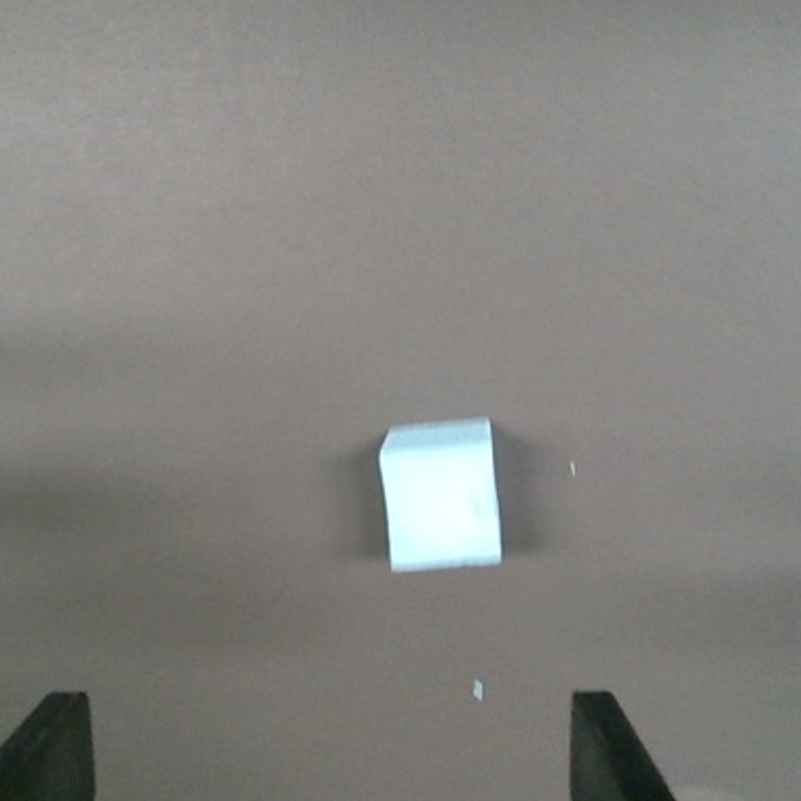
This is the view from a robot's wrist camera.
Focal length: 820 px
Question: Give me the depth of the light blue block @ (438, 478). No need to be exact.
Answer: 42 cm.

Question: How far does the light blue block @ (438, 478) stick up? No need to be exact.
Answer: 6 cm.

